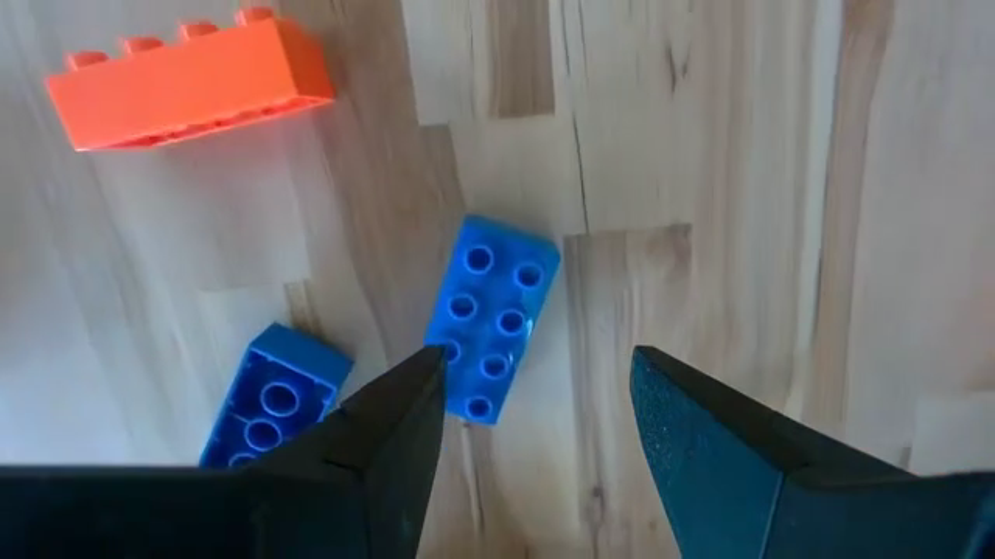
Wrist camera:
The blue block located at (490, 317) is located 5.3 centimetres from the end effector's fingertips.
